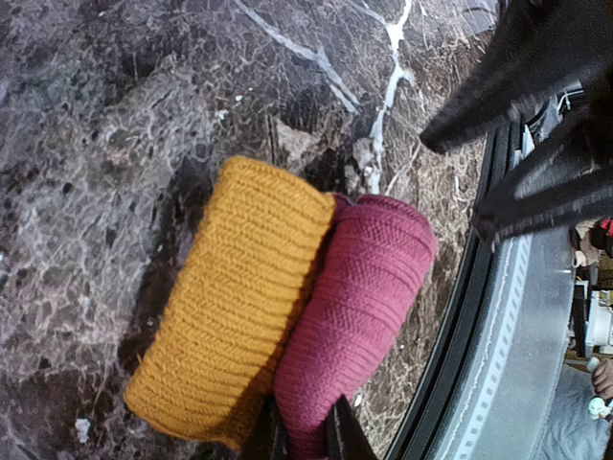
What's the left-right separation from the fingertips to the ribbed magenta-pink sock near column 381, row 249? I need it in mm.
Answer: Just about 20 millimeters right.
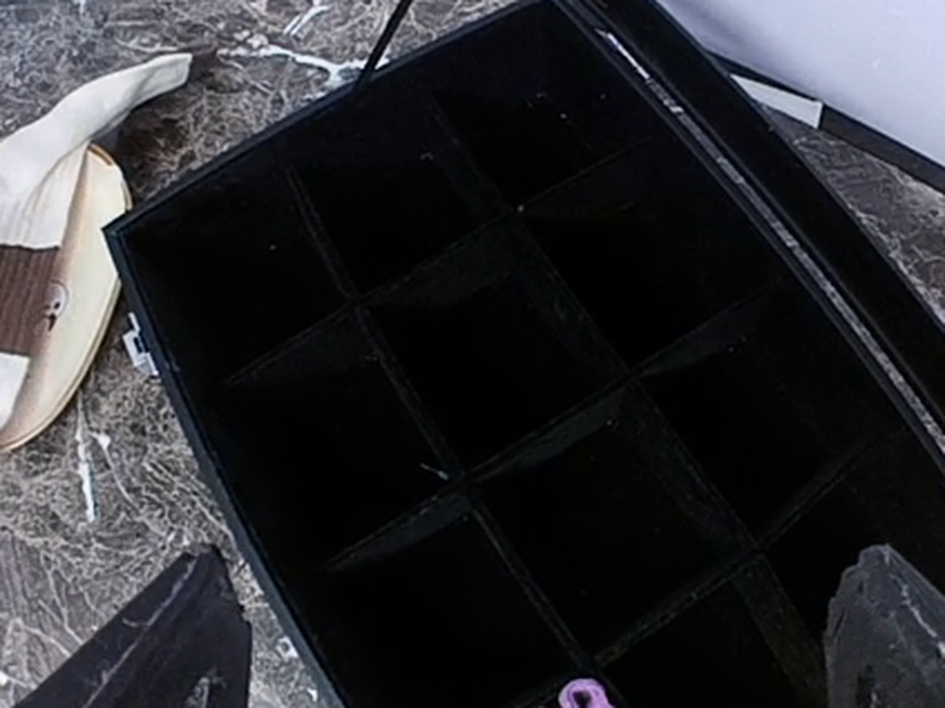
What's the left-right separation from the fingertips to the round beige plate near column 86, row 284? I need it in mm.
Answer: Just about 240 millimeters left.
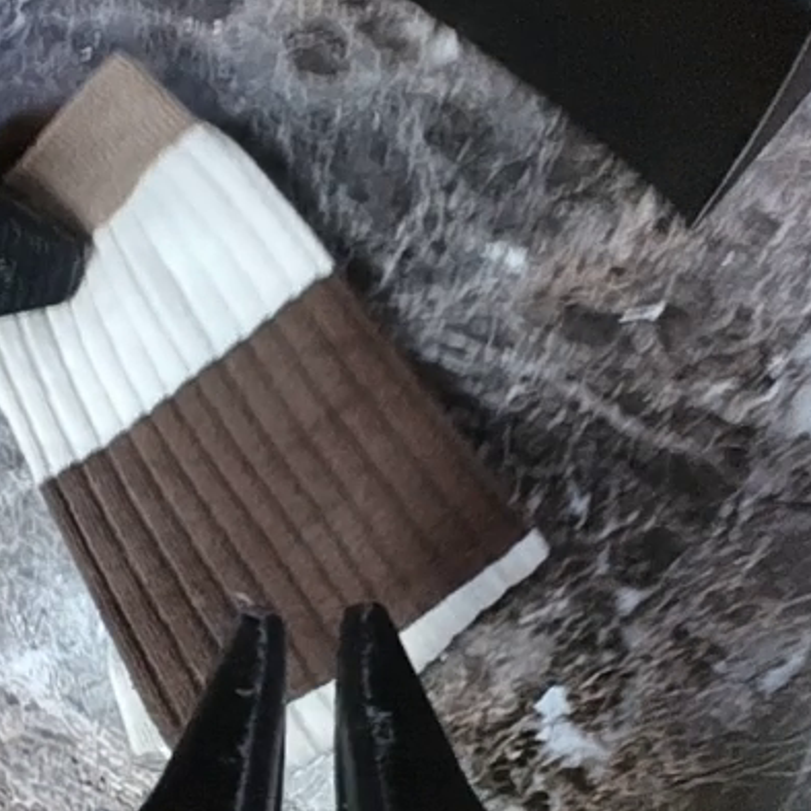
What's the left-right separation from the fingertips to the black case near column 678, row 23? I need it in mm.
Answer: Just about 48 millimeters right.
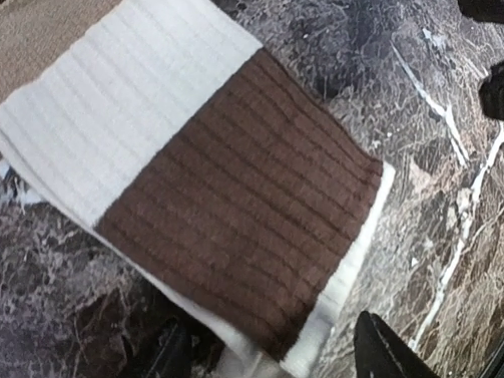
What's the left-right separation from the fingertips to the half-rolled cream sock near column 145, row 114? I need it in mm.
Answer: Just about 37 millimeters left.
